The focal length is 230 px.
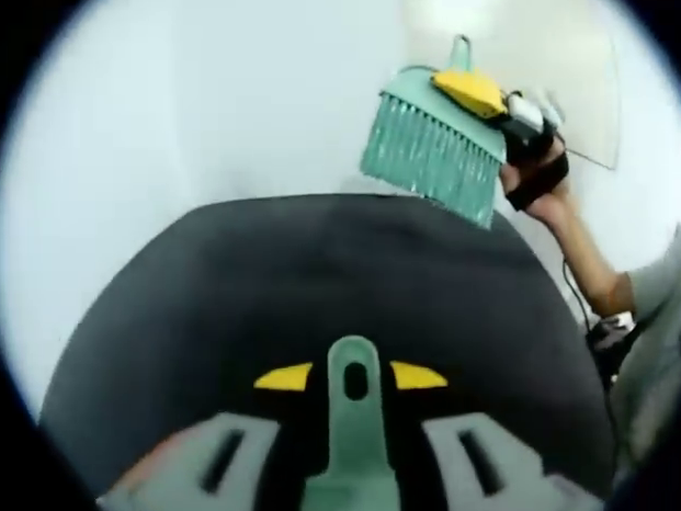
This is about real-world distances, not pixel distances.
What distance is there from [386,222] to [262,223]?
199 mm

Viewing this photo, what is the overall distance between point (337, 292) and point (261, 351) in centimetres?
9.0

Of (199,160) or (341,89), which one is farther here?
(199,160)

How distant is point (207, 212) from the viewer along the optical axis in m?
0.46

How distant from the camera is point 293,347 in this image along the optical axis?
170mm

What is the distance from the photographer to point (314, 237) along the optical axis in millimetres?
307

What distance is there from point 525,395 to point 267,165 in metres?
0.53

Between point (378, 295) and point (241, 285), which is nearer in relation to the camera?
point (378, 295)

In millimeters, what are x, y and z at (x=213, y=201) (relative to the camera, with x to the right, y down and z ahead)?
(-318, -134, 500)

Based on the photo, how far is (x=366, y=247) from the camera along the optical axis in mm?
277

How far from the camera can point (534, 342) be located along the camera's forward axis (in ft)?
0.44

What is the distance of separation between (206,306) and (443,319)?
0.23 metres

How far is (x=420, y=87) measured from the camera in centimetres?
12.5

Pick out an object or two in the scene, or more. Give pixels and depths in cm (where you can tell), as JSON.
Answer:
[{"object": "black tabletop", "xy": [319, 297], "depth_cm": 21.4}, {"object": "dustpan handle", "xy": [352, 428]}, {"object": "broom", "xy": [438, 139]}]

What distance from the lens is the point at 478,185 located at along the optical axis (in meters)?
0.15

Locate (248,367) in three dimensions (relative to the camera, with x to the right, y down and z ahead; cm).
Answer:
(-7.3, 8.7, 15.4)

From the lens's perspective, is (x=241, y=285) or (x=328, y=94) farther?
(x=328, y=94)

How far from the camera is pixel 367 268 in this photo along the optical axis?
0.24m
